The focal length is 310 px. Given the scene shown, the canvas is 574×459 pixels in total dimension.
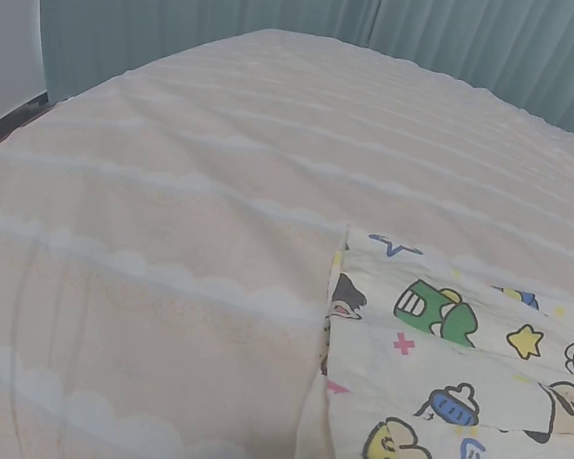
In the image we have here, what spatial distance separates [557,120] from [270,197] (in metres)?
1.63

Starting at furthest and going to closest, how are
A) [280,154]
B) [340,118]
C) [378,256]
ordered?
[340,118]
[280,154]
[378,256]

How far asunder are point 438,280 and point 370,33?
1.33 metres

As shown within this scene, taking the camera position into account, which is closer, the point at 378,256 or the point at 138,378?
the point at 138,378

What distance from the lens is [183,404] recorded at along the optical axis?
0.363 feet

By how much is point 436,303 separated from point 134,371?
0.489 feet

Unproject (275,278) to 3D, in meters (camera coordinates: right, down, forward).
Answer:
(-0.006, 0.025, 0.164)

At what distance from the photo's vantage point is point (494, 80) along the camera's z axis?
1.12m

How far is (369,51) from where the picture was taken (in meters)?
0.97

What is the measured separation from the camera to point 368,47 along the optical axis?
1.20m

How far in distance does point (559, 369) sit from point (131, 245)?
0.26 metres

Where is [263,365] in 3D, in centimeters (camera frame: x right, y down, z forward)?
(-1.2, 5.6, 12.5)

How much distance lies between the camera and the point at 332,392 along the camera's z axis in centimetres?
10.2

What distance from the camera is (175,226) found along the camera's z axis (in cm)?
19.4

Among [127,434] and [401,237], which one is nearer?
[127,434]

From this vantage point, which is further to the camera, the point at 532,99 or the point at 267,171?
the point at 532,99

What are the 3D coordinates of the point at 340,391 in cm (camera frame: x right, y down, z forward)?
(1.7, 5.7, 9.8)

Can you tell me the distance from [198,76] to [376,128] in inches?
10.97

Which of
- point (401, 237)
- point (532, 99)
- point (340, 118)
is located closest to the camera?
point (401, 237)

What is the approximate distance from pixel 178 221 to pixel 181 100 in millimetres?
237

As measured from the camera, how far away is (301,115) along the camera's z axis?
14.36 inches

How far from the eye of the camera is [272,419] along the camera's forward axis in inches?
4.19

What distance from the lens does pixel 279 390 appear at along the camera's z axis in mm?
116
